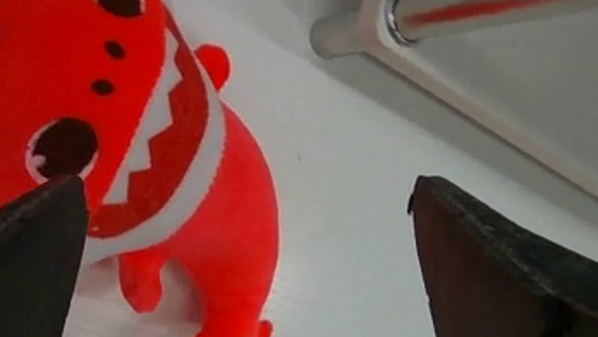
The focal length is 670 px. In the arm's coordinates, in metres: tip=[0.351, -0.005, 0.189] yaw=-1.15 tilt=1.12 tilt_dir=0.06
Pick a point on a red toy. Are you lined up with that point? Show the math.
Red toy: pixel (54, 66)
Where the gripper would land if lowered vertically: (93, 190)
Offset right in the picture ≈ -0.016 m
Offset up in the picture ≈ 0.040 m
Picture right, in the arm's axes = (cos(yaw), sin(yaw)) = (cos(-1.15), sin(-1.15)) = (0.408, -0.913)
Picture up, in the arm's axes = (-sin(yaw), cos(yaw)) = (0.913, 0.408)
Move = offset right * picture right + offset up * picture up = -0.016 * (0.408, -0.913) + 0.040 * (0.913, 0.408) = (0.030, 0.031) m
Target = tip + move = (0.351, -0.005) + (0.030, 0.031) = (0.381, 0.026) m
Length of the move = sqrt(0.030^2 + 0.031^2) = 0.043 m
Lined up (within 0.02 m)? 0.043 >= 0.02, so no
